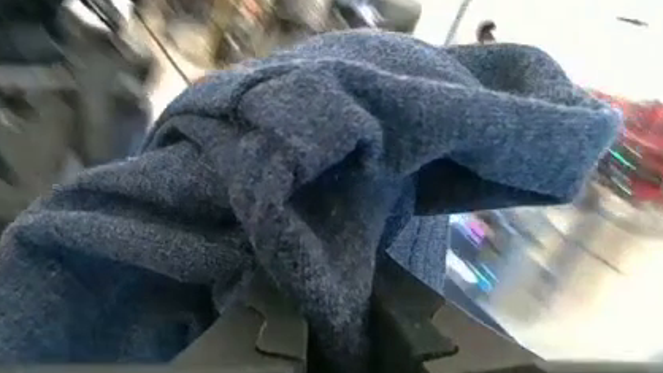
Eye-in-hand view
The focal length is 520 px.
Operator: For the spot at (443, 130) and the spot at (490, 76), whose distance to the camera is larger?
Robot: the spot at (490, 76)
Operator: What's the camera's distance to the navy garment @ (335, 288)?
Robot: approximately 0.076 m
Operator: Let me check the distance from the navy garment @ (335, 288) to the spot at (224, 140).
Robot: approximately 0.034 m
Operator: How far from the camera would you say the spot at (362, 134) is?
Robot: approximately 0.087 m
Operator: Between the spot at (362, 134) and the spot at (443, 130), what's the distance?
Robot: approximately 0.014 m
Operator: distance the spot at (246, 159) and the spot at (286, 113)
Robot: approximately 0.010 m
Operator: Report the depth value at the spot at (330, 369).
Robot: approximately 0.076 m
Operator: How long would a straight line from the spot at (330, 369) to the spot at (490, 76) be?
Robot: approximately 0.070 m
